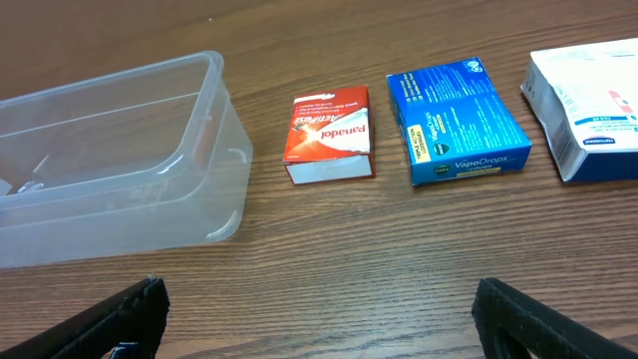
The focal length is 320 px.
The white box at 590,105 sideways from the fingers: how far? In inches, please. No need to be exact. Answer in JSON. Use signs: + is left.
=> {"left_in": -7}
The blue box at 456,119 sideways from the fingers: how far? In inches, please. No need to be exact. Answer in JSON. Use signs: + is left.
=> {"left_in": -4}
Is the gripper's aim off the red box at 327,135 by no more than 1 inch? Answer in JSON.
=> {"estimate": true}
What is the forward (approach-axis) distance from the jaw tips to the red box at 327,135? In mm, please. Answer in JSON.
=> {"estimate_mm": 187}
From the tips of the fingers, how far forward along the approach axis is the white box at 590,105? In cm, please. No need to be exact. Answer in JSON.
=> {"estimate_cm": 14}
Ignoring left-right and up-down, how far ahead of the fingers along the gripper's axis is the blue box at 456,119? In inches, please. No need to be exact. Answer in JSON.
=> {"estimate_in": 7}
